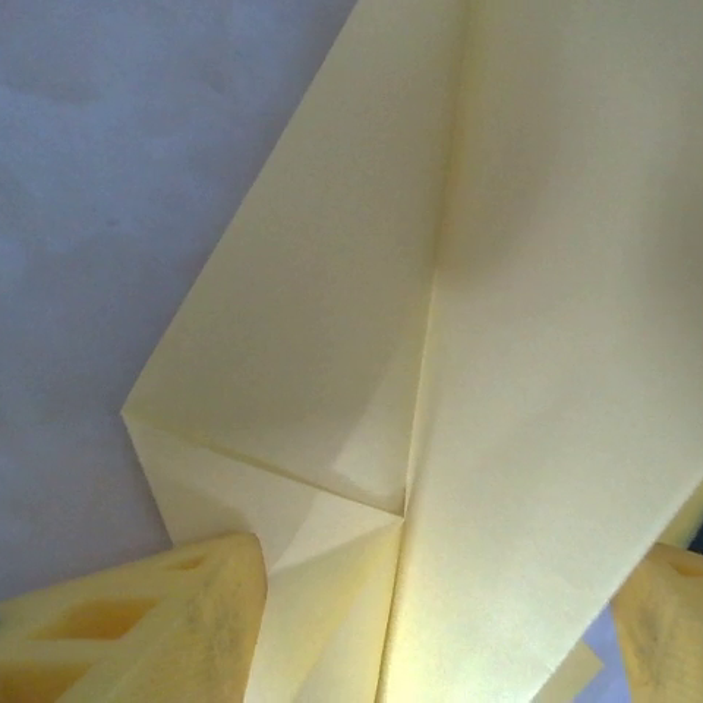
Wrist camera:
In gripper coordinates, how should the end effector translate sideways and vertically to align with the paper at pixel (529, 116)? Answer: 1 centimeter right; 7 centimeters up
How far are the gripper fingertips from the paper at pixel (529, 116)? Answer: 8 centimeters
